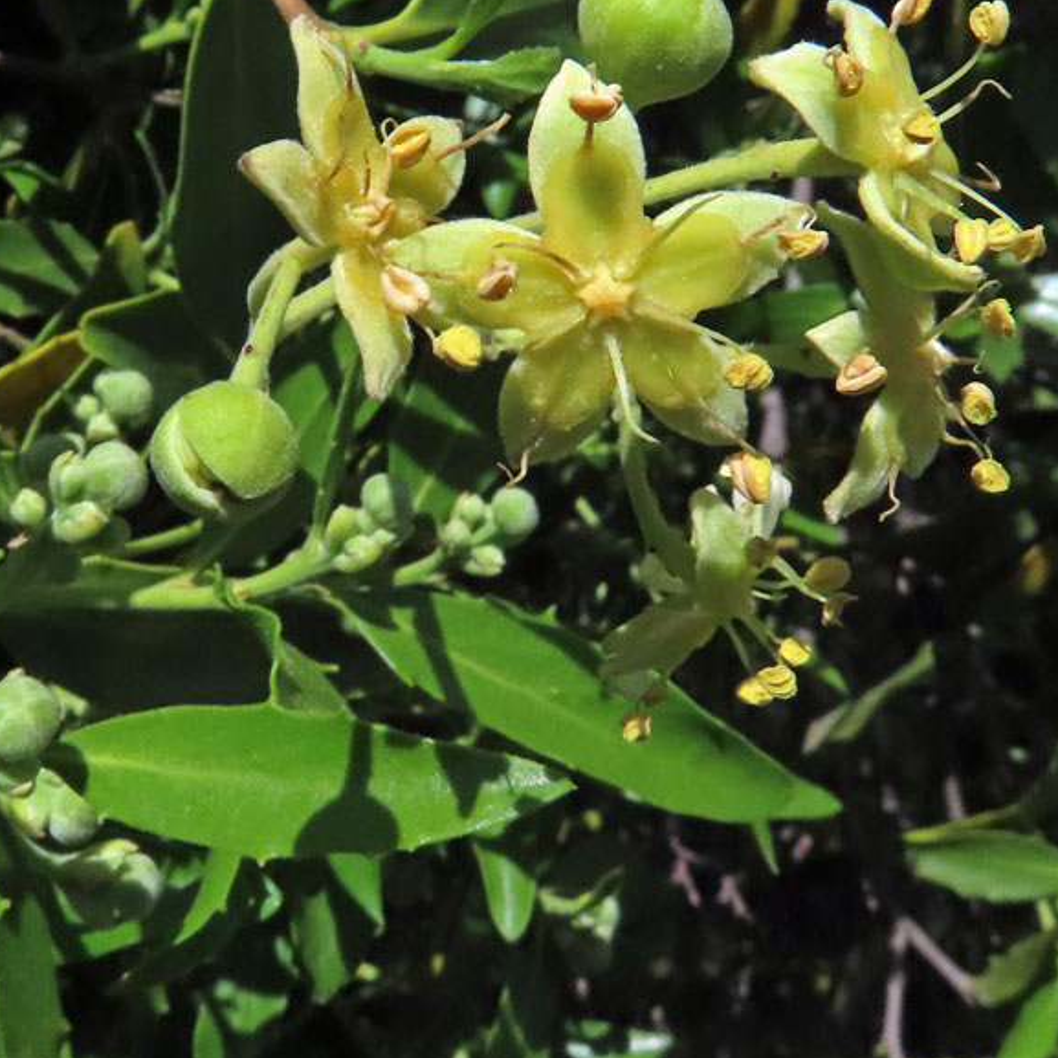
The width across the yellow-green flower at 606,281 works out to 17 millimeters.
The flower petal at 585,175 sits 100 millimeters from the camera.
